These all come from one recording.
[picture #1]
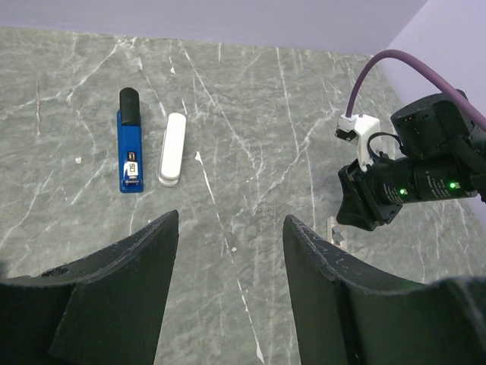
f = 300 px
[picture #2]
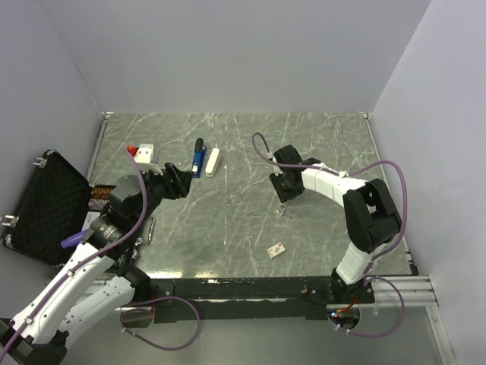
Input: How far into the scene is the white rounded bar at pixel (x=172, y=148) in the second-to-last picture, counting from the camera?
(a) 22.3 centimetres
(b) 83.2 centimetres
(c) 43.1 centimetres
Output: (c) 43.1 centimetres
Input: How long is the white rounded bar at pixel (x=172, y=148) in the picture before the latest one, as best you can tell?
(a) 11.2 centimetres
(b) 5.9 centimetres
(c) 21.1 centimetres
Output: (a) 11.2 centimetres
